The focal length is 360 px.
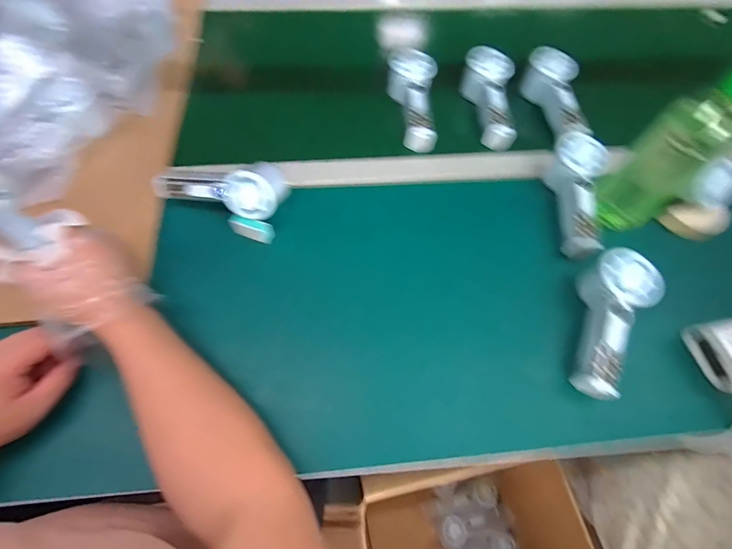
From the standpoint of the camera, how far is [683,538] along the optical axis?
46.9 centimetres

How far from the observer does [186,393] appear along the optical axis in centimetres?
33.8

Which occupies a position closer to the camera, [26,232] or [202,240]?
[26,232]

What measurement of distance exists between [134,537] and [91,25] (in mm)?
624

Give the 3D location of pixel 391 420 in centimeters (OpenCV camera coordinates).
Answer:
(4.4, 25.3, 62.9)

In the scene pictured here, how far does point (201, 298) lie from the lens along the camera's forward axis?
55.6 centimetres

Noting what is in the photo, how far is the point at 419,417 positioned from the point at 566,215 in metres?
0.389

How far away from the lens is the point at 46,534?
23.2cm

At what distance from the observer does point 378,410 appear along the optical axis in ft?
2.087

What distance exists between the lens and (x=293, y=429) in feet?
2.030

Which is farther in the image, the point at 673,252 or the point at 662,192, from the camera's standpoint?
the point at 673,252

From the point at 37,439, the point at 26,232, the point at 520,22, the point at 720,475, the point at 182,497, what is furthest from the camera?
the point at 520,22

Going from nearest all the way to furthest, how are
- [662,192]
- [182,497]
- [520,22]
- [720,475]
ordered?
[182,497] < [662,192] < [720,475] < [520,22]

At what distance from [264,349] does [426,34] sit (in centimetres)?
74.0

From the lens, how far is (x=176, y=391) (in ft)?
1.101

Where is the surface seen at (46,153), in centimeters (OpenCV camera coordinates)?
(-40.4, -15.3, 46.0)

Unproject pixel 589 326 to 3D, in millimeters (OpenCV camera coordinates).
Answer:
(242, 56, 393)

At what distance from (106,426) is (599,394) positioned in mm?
510

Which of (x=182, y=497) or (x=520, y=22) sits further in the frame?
(x=520, y=22)

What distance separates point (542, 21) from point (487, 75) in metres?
0.363

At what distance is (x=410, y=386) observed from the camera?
627 mm

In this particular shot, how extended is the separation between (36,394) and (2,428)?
3.4cm

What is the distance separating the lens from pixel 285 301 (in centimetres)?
61.4
